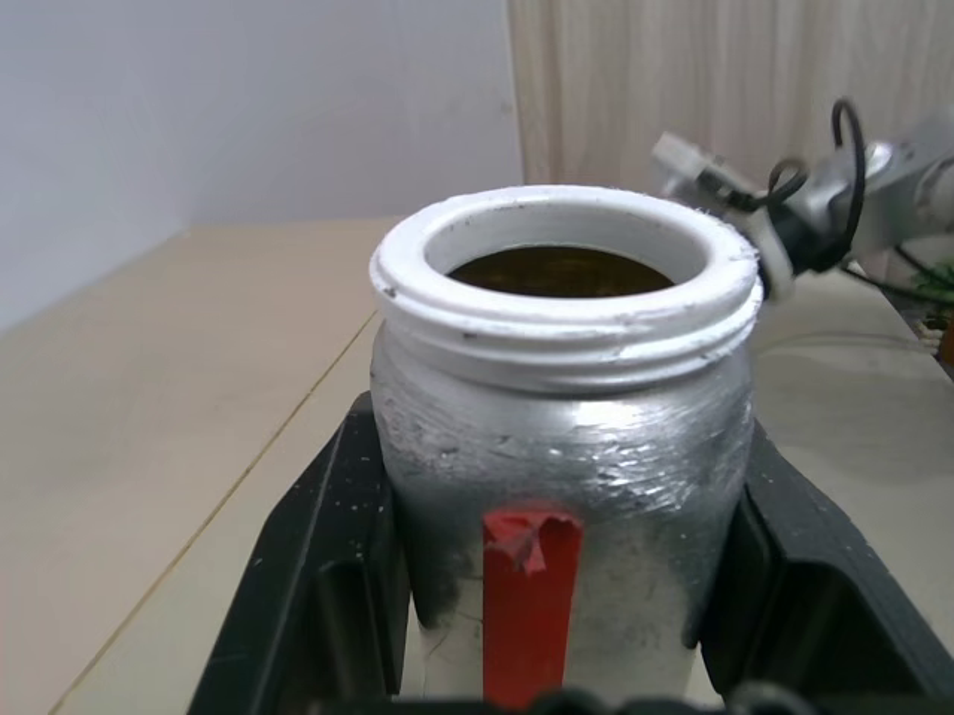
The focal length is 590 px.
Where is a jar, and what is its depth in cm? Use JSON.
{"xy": [591, 401], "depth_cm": 5.4}
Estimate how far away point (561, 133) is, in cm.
92.9
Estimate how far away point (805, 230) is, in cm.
31.7
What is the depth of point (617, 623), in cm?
6.4
